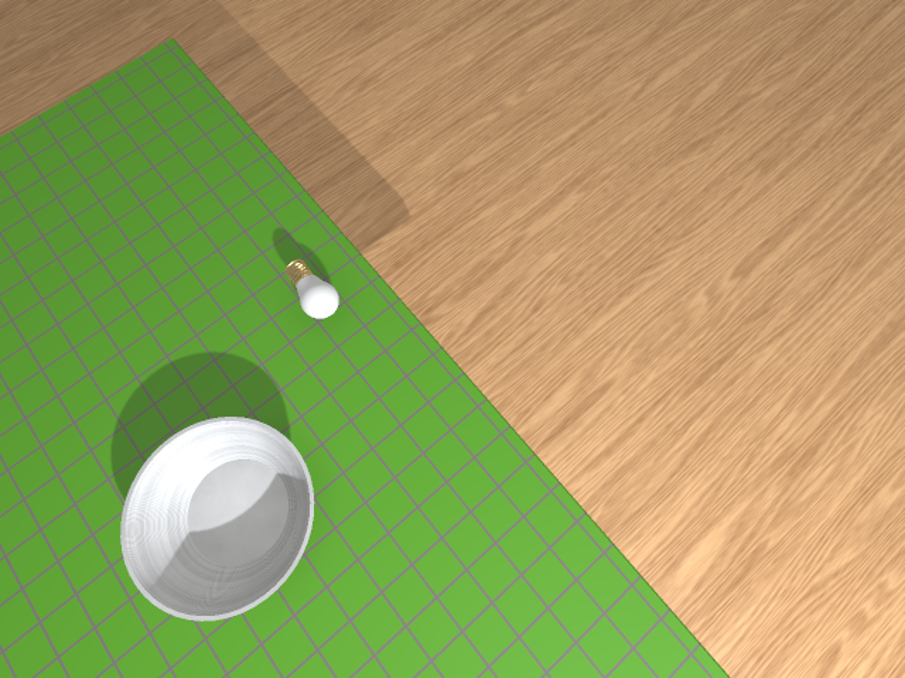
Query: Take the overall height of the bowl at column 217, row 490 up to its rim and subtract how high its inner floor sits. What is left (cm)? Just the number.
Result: 4.5
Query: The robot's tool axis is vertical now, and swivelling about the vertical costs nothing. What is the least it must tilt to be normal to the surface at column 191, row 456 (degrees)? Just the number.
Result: 49
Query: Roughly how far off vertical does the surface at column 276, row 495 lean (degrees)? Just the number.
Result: 90
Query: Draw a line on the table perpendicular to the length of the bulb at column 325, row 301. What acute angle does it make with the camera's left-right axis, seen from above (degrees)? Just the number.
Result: 38
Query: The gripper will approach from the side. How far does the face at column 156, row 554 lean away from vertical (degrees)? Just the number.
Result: 39
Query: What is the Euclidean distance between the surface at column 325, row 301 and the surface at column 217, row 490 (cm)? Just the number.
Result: 23.3
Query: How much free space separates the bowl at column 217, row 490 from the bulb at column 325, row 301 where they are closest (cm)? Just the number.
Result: 13.0
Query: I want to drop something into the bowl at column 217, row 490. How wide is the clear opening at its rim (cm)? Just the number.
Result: 17.7
